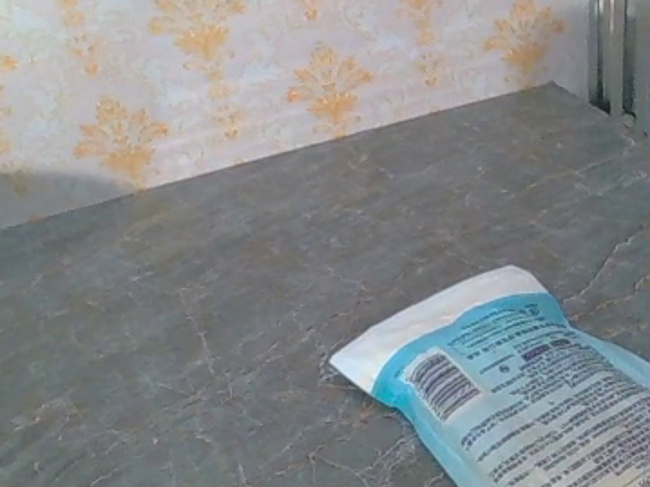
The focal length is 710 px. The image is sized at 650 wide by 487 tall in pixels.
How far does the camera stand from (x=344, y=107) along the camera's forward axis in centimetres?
50.4

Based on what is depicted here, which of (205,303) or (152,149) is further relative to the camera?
(152,149)

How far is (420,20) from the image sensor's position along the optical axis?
48.8 cm

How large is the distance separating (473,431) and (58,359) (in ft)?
0.679

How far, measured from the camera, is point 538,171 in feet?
1.334

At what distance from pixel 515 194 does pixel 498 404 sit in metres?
0.179

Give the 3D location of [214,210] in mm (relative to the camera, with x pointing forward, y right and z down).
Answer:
(446, -67, -19)

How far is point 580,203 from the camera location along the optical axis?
1.203ft

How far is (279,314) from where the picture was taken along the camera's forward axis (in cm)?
33.4

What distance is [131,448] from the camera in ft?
0.908

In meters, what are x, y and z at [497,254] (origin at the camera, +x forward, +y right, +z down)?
(0.342, 0.084, 0.006)

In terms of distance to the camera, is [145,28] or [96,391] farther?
[145,28]

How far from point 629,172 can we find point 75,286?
12.26 inches

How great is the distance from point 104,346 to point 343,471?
15.2 cm

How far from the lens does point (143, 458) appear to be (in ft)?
0.886

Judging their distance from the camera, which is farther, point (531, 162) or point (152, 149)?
point (152, 149)

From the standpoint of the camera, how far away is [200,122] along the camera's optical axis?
1.606 feet

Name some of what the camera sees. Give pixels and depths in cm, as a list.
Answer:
- blue-and-white packet (611, 473): 20.6 cm
